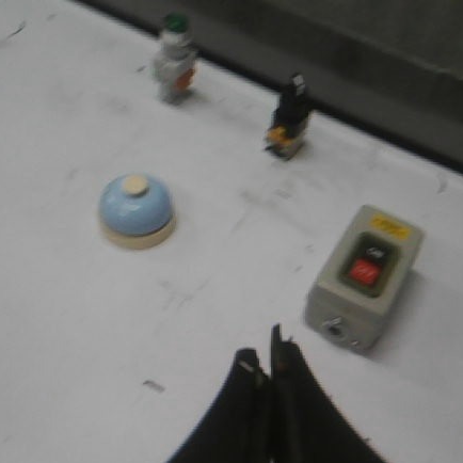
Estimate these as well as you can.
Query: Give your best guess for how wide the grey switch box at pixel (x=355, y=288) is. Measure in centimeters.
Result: Side to side, the width of the grey switch box at pixel (x=355, y=288) is about 5.3 cm.
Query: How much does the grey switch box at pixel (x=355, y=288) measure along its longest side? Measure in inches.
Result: Along its longest axis, the grey switch box at pixel (x=355, y=288) measures 4.3 in.
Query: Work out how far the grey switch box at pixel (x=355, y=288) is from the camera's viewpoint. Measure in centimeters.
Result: The z-distance from the camera to the grey switch box at pixel (x=355, y=288) is 36.0 cm.
